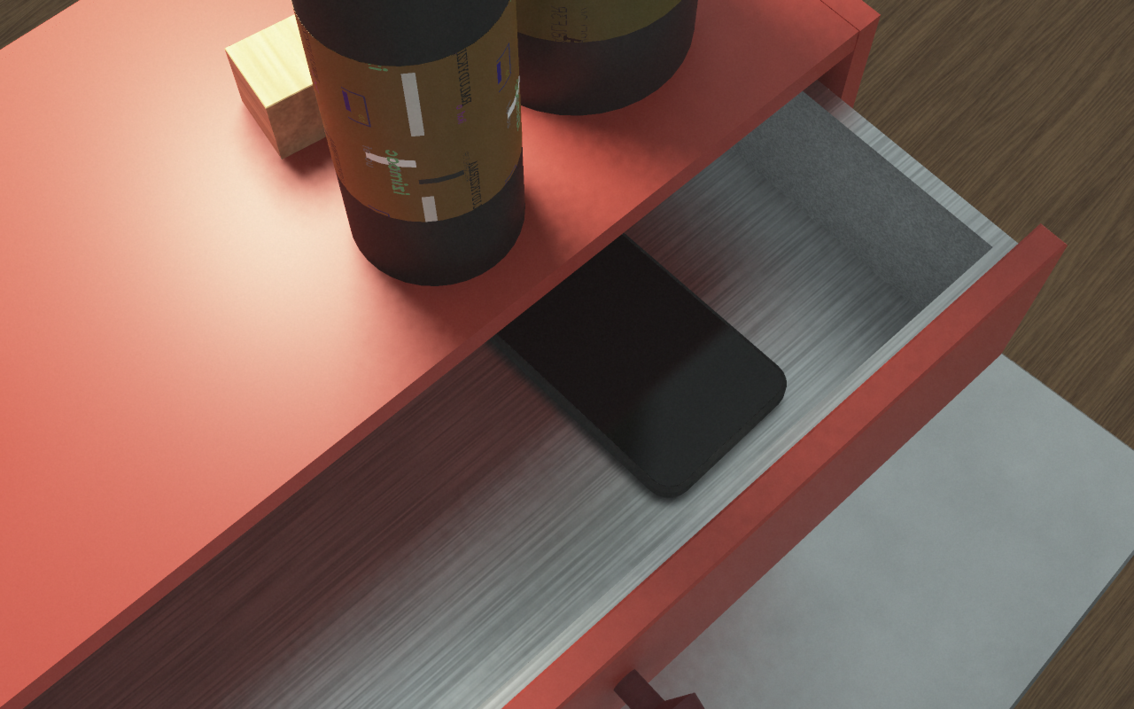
### The cube @ (278,86) closer than the phone @ (644,367)? True or false?
true

### Find the real distance, not the image one, between the phone @ (644,367) and the cube @ (278,86).
About 17.9 centimetres, straight-line.

### The surface at (278,42) — depth?
It's about 47.5 centimetres away.

### If you measured from the camera, would the surface at (318,212) or the surface at (491,346) be closer?
It looks like the surface at (318,212) is nearer.

### Find the depth of the surface at (183,637).
51.3 centimetres from the camera.

### Which one's nearer, the surface at (946,169) or the surface at (178,384)?
the surface at (178,384)

### How far apart, point to point, are the surface at (432,228) and the surface at (178,384)?
Around 9.7 centimetres, point to point.

### Please tell me the depth of the surface at (432,228) as seen from the camera.
Maybe 43.5 centimetres.

